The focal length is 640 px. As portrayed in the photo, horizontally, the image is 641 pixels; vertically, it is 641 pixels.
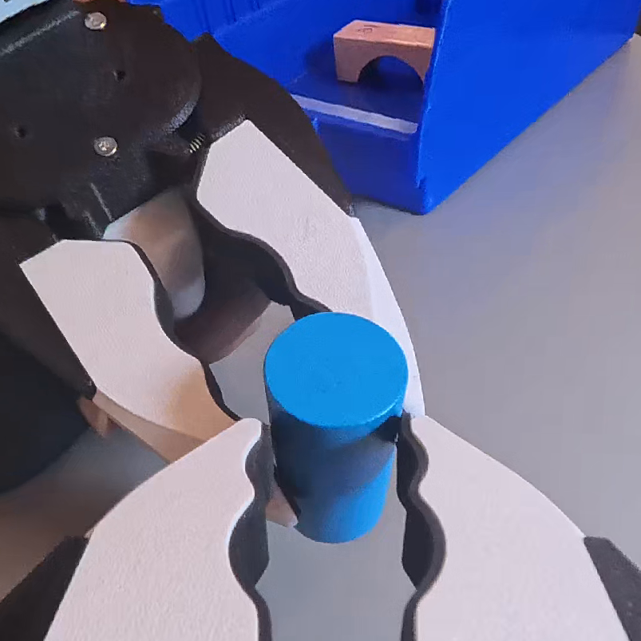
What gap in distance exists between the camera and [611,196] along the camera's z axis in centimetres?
36.2

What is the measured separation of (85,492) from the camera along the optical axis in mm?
244

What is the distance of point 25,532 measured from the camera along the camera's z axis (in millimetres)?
233

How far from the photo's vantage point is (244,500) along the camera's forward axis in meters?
0.098

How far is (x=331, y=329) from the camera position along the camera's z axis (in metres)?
0.137

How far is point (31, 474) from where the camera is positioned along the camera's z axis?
0.827ft

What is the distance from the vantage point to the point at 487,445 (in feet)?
0.785
